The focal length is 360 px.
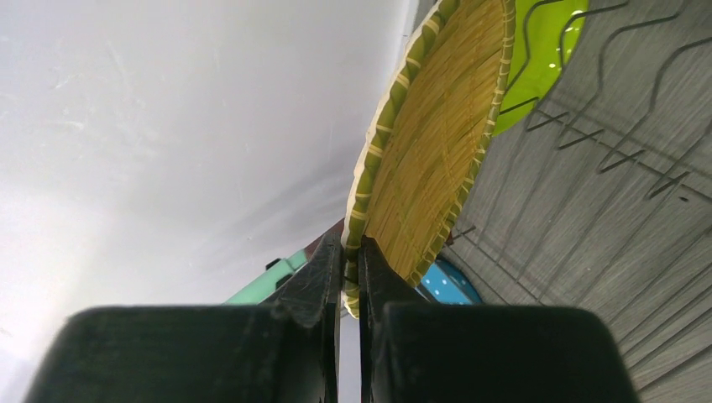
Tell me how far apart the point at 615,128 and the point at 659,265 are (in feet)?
0.397

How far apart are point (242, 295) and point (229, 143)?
0.216 m

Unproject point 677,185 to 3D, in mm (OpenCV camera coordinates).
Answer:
(239, -12, 269)

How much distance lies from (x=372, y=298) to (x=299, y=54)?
0.403 m

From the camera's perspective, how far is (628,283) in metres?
0.327

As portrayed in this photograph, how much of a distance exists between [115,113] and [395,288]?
15.22 inches

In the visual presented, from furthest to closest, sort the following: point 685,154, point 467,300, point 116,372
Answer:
point 467,300, point 685,154, point 116,372

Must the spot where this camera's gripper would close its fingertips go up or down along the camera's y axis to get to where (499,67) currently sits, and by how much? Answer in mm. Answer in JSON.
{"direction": "up", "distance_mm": 85}

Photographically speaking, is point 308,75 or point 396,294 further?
point 308,75

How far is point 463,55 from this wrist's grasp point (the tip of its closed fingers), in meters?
0.094

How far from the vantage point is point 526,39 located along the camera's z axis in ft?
0.834

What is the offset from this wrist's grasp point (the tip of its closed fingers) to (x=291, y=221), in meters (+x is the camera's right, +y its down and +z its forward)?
(-0.116, 0.016, 0.499)

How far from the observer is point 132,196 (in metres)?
0.437

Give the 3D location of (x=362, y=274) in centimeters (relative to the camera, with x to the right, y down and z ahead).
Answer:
(0.1, 2.0, 10.2)

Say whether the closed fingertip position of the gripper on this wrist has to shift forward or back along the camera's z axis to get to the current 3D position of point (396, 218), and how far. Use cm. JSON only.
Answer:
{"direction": "forward", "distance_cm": 2.1}

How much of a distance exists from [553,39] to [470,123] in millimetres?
138

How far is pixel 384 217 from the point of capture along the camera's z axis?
0.527 feet

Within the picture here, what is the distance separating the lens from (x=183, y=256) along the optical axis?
0.559 meters

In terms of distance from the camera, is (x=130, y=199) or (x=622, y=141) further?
(x=130, y=199)

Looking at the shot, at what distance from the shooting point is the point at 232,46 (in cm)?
37.8

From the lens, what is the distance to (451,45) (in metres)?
0.146

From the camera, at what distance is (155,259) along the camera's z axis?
1.747 ft

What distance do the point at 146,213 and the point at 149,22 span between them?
24.3 centimetres

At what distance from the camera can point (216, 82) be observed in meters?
0.396

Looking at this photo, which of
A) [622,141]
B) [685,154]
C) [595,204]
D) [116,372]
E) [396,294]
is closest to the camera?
[116,372]

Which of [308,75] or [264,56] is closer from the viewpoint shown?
[264,56]

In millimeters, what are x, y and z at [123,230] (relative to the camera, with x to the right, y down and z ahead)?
(-303, 36, 464)
